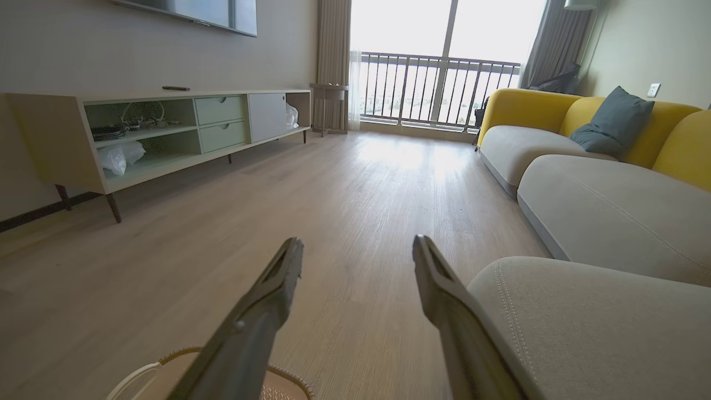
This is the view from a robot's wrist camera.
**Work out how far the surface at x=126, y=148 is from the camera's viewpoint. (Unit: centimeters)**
120.9

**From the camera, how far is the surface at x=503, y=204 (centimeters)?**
161.9

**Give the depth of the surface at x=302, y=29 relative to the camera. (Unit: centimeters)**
295.3

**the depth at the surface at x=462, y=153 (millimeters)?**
2763

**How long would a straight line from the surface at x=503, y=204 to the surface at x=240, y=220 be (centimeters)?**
144.3

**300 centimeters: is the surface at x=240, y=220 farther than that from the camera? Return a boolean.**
False

